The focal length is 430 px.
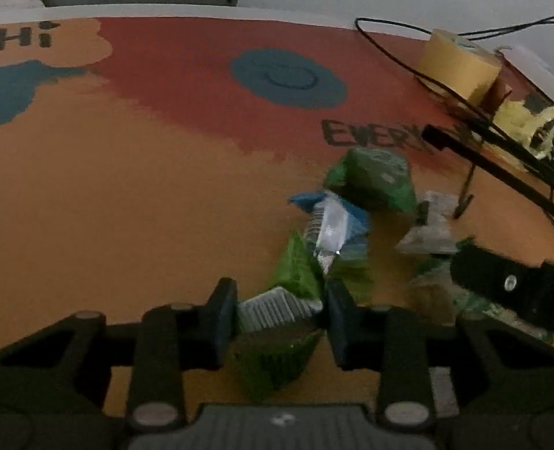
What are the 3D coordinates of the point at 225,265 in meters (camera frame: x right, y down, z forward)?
(-0.023, 0.019, 0.195)

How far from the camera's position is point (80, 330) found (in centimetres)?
8.8

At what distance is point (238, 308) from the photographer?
0.136 m

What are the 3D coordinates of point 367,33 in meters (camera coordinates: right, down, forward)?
(0.102, -0.214, 0.443)

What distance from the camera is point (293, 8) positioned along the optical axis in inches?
54.51

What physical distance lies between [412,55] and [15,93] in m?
0.394

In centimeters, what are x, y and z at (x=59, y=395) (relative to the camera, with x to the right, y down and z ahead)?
(-3.7, 3.0, 6.2)

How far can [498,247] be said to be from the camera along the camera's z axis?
25.6cm

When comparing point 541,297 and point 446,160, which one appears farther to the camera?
point 446,160

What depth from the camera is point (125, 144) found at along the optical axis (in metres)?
0.229

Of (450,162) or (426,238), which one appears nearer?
(426,238)

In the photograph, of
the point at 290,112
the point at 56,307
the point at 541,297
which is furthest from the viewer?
the point at 290,112

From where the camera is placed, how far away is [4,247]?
0.544ft

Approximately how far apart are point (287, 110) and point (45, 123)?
16.2 cm

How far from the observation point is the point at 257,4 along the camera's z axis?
1.613 meters

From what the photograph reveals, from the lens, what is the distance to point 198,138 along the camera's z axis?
0.248 meters

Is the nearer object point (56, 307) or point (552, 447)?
point (552, 447)

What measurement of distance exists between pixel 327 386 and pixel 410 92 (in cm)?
29.6

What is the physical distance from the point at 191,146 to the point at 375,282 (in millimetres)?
127

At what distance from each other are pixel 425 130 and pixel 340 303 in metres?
0.220

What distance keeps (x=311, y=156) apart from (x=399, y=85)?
6.53 inches

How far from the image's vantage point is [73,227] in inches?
7.27

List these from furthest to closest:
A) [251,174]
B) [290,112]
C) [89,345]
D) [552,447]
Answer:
[290,112] > [251,174] > [89,345] > [552,447]
